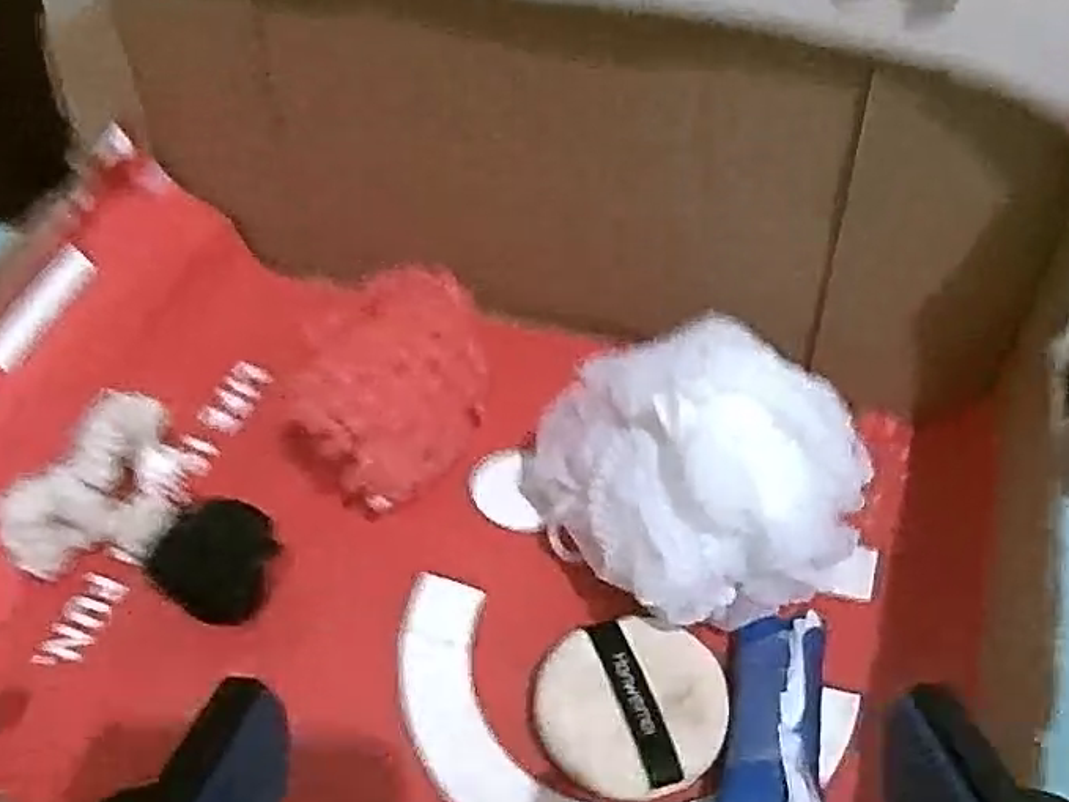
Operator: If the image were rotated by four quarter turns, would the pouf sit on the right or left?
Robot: Right
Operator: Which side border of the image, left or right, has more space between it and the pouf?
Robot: Left
